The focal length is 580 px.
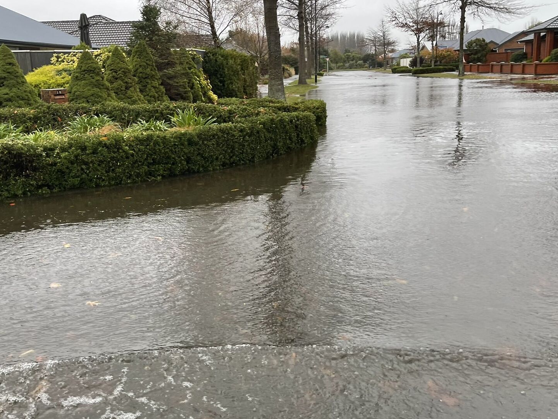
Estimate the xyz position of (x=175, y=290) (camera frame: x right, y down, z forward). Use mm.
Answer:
(-827, 642, 4613)

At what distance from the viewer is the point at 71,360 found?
11.6 ft

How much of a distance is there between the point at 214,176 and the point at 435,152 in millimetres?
4224

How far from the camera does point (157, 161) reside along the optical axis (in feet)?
28.8

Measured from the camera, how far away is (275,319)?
4054mm

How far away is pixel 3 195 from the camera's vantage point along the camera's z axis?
25.7 ft

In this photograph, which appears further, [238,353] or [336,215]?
[336,215]

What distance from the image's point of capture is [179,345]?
3705 mm

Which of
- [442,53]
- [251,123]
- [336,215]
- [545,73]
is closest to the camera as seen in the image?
[336,215]

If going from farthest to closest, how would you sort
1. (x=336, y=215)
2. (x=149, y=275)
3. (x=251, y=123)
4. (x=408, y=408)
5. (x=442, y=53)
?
1. (x=442, y=53)
2. (x=251, y=123)
3. (x=336, y=215)
4. (x=149, y=275)
5. (x=408, y=408)

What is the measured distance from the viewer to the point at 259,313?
13.6 feet

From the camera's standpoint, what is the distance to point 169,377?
335 cm

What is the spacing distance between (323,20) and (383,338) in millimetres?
56737

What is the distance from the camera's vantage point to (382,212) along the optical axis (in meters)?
6.75

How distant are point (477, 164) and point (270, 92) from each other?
1103cm

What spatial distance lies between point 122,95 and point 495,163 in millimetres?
10134

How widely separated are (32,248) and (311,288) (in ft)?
9.72

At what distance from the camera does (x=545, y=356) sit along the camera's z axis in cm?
349

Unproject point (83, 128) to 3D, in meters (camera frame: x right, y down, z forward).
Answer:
(-3.58, -1.48, 10.41)

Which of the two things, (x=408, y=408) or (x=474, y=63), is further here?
(x=474, y=63)

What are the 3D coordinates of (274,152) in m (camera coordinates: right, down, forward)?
(-0.09, -1.07, 10.73)

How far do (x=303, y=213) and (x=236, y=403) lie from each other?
3901mm

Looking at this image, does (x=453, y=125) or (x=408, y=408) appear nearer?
(x=408, y=408)
